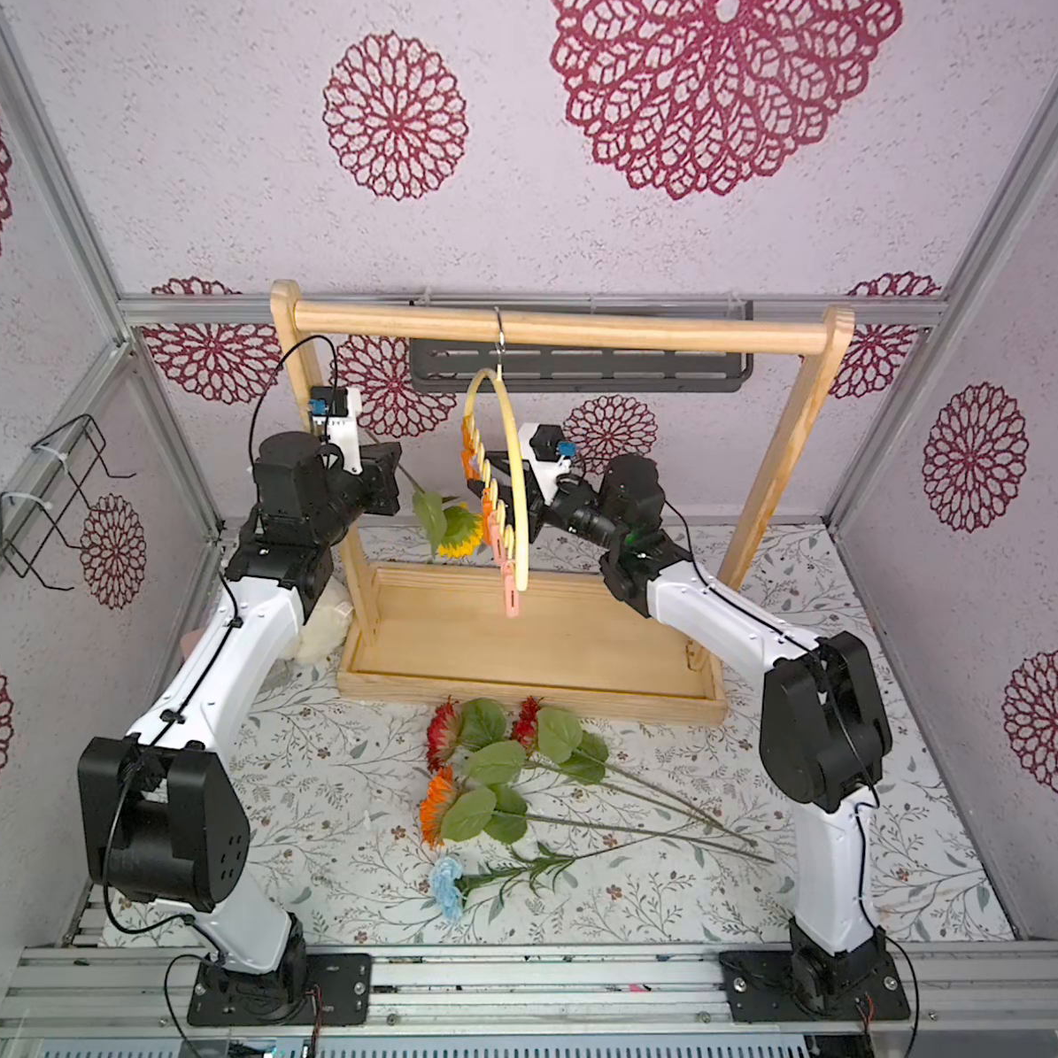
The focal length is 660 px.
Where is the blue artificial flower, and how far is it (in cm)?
(448, 884), 78.7 cm
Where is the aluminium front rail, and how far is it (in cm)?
(959, 986), 77.5 cm
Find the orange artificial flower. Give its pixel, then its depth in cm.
(450, 811), 82.1 cm
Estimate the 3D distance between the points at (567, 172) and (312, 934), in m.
0.991
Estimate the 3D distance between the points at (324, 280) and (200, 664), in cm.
64.5
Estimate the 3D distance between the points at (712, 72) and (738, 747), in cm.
85.2
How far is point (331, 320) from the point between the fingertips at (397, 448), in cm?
19.5
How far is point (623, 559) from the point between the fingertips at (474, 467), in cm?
21.7
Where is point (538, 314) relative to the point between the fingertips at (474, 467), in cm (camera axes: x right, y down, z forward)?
6.6, -11.2, -17.8
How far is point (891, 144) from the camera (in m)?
0.808
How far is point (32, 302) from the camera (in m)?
0.790
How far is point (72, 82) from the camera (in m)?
0.754
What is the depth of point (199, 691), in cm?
49.3
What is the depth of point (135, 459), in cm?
105.6
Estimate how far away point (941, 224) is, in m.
0.880
